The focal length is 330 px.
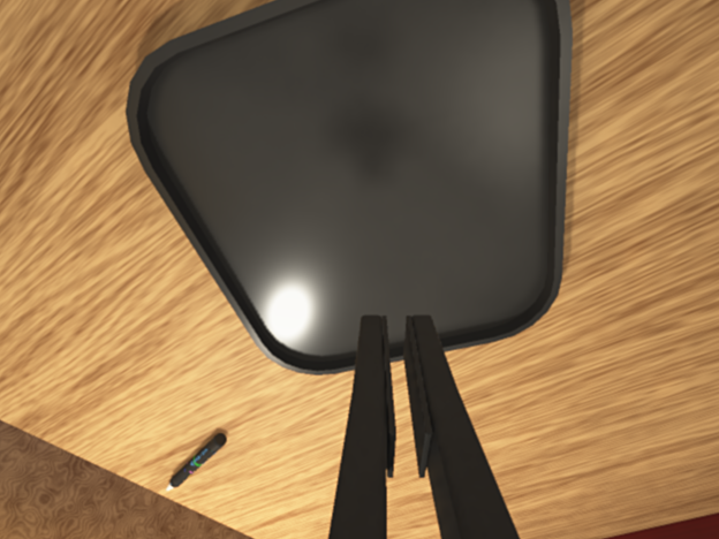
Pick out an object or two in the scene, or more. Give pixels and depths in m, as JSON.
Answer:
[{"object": "marker", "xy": [197, 461], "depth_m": 0.324}, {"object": "tray", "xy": [368, 164], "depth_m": 0.179}]

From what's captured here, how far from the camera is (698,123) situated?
0.557 ft

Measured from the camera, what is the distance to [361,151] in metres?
0.175

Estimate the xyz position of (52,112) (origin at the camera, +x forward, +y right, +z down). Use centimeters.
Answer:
(16.8, -15.4, -7.9)

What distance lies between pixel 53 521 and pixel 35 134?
18.12 inches

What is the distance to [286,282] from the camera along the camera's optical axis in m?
0.221

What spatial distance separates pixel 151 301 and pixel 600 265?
0.997ft

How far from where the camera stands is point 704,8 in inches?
5.69

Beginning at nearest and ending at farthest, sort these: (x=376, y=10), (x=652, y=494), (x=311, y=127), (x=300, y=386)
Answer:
(x=376, y=10) < (x=311, y=127) < (x=300, y=386) < (x=652, y=494)

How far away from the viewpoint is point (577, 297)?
0.757 ft

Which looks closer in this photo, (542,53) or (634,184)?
(542,53)

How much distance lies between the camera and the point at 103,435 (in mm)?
322

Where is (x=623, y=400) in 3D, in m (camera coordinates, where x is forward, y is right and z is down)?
(0.292, 0.233, 0.115)

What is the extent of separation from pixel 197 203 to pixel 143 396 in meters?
0.201

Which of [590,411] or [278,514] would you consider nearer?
[590,411]

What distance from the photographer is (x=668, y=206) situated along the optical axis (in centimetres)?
19.4

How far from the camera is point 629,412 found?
0.990ft

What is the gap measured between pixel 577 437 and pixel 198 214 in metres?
0.385
